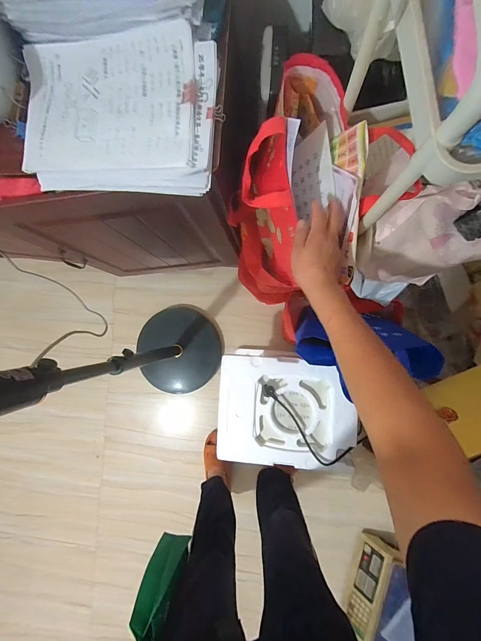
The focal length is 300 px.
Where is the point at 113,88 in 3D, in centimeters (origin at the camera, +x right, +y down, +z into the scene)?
(-21.1, -38.7, 49.3)

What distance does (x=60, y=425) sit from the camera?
1320mm

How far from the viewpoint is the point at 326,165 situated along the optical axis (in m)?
0.486

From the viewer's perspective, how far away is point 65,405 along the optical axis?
1281 mm

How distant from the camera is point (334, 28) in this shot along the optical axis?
0.463 metres

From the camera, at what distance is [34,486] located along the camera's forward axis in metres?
1.359

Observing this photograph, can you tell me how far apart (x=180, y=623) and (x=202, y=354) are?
31.09 inches

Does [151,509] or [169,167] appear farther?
[151,509]

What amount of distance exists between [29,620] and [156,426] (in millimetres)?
1168

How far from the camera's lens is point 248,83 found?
67.3 cm

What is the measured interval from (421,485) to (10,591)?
6.788ft

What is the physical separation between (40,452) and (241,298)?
1.138 m

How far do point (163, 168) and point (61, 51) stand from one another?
0.275m

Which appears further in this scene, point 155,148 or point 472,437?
point 472,437

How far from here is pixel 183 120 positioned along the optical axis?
0.473 metres

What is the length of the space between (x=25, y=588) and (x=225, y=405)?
1530 millimetres

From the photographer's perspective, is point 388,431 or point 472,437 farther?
point 472,437

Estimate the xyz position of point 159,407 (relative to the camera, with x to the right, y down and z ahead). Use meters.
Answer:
(-0.347, 0.370, 1.261)

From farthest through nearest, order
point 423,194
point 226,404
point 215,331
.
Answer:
point 215,331, point 226,404, point 423,194

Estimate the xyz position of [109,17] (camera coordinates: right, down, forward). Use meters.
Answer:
(-0.205, -0.473, 0.462)

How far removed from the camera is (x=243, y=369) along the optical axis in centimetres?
86.8

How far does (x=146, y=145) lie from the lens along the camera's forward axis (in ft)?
1.579

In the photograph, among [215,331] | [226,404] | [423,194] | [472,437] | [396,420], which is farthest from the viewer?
[215,331]
